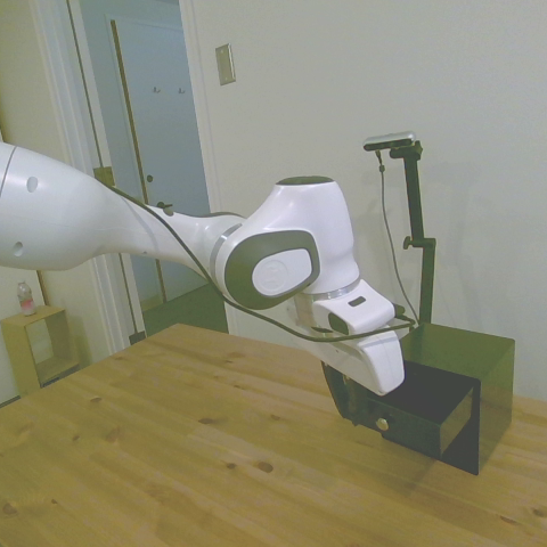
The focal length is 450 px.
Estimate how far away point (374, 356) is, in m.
0.498
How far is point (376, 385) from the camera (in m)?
0.519
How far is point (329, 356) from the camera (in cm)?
59.4
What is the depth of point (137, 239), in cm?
53.0
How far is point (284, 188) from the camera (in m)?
0.500
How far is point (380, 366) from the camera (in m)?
0.502
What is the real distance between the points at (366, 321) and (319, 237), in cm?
10.6
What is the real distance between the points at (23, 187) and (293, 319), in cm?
40.1
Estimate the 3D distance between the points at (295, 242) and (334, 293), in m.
0.090
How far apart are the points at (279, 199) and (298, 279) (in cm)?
9.1
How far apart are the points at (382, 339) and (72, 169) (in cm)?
36.6
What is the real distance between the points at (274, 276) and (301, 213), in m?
0.076
